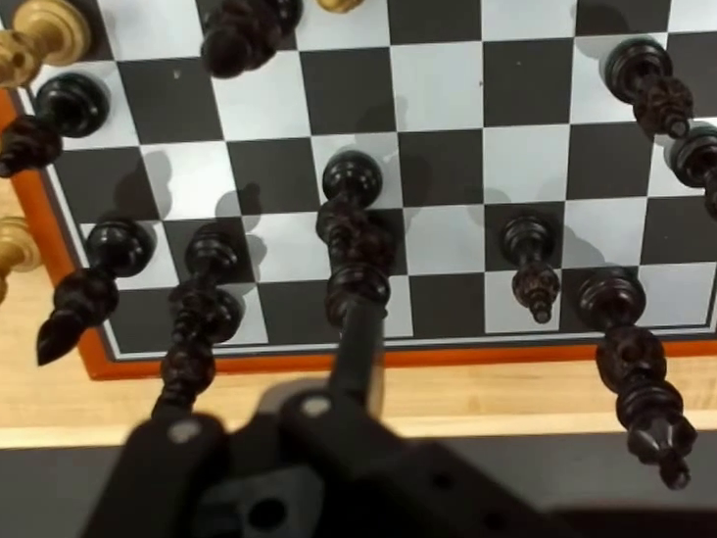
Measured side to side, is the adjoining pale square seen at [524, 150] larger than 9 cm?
no

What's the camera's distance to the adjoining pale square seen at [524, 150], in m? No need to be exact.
0.33 m

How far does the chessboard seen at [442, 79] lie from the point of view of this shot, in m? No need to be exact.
0.32 m

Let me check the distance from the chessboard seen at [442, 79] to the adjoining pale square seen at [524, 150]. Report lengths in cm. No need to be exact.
5 cm

